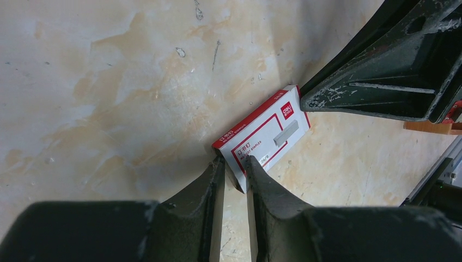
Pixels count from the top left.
### What is the Euclidean distance from the gripper fingertips to the red label near (286,109)? Reply in plain English.
Close to 0.053 m.

### What's the distance from the claw tips to the white box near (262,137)? Reply in plain English.
Looks like 0.025 m.

